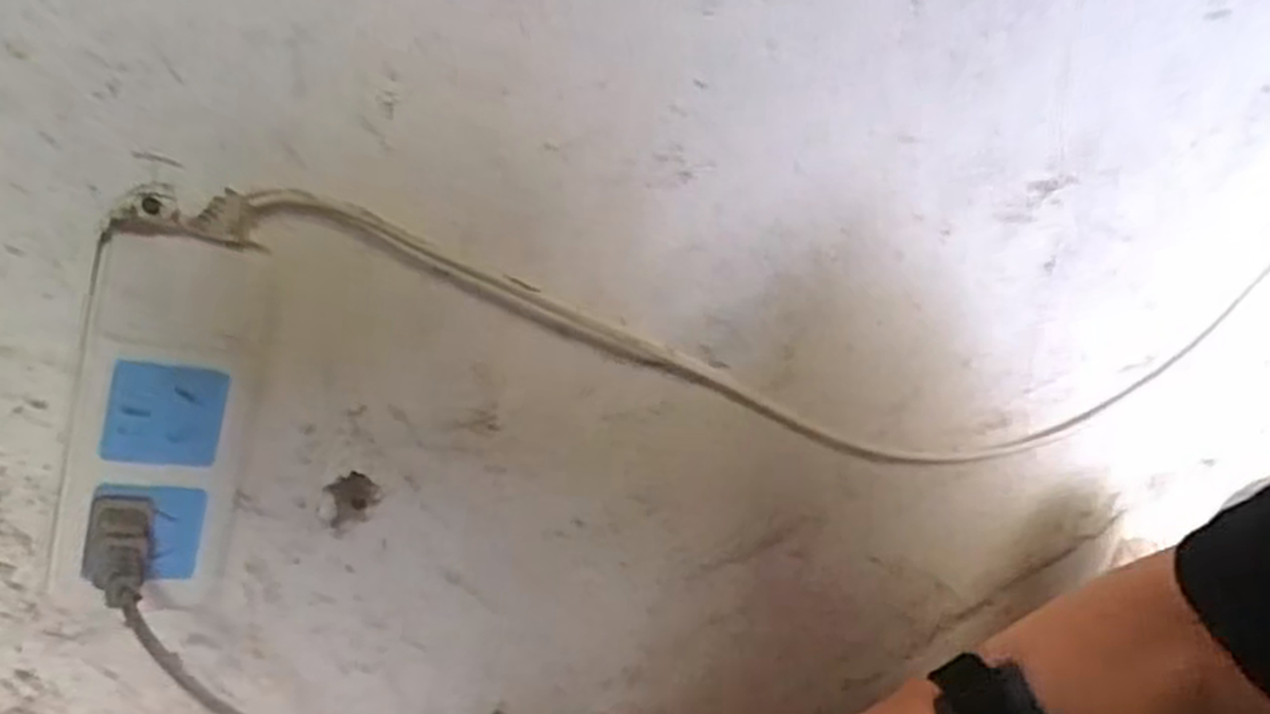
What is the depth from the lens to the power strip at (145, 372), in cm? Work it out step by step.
Opposite edges: (156, 188), (95, 604)
Real size parallel to the image plane ≈ 14.1 cm
Size in the image = √((156 - 95)² + (604 - 188)²) = 420 px
Focal length ≈ 920 px
Depth = focal length · real size / size in the image = 920 · 14.1 / 420 = 30.9 cm
